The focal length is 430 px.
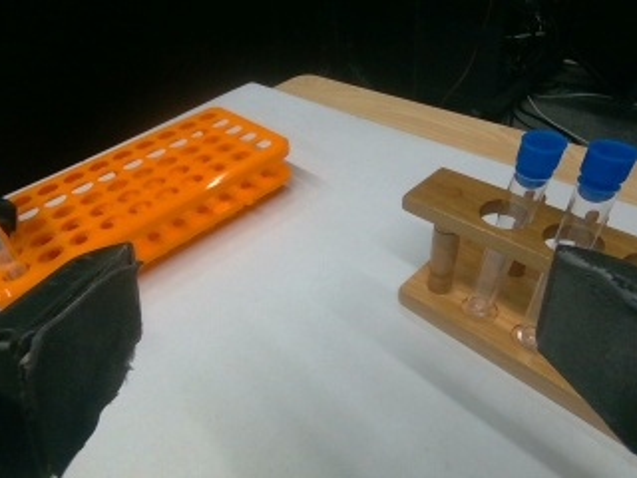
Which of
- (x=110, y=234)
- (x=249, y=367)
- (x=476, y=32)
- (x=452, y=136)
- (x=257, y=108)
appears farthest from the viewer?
(x=476, y=32)

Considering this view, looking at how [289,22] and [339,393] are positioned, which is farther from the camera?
[289,22]

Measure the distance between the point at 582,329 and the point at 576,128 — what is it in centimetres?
182.5

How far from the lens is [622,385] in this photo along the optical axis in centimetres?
7.2

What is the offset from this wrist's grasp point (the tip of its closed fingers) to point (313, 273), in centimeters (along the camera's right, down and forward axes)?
(-0.6, 1.8, 19.6)

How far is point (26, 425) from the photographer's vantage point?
0.056 meters

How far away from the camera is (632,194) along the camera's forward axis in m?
0.370

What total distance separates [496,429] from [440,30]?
1.441 metres

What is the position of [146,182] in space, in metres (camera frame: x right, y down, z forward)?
(-0.137, -0.045, 0.336)

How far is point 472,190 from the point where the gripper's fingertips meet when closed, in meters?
0.135

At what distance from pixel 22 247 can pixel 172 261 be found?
0.102m

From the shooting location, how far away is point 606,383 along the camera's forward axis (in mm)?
74

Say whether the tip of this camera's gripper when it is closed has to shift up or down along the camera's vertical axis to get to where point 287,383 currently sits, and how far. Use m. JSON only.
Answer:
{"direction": "down", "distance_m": 0.076}

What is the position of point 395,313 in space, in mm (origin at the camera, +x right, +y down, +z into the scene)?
(48, 47, 275)

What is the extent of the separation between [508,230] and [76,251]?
258mm

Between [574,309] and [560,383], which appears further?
[560,383]

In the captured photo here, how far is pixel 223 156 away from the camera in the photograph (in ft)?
1.156

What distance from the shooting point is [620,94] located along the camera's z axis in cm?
144.8

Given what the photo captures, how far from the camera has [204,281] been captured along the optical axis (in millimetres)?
314

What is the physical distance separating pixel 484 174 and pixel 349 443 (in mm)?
258

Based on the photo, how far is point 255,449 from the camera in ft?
0.718

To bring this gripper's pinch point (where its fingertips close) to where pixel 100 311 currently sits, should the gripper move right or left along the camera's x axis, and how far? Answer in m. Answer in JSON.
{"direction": "left", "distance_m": 0.039}

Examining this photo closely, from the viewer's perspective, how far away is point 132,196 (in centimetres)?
33.0

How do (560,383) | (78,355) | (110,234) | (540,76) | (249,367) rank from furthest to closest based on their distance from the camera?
(540,76)
(110,234)
(249,367)
(560,383)
(78,355)

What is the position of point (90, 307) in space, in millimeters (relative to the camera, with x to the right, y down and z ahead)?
(-37, 11, 68)

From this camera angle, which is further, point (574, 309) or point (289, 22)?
point (289, 22)

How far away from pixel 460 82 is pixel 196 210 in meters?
1.384
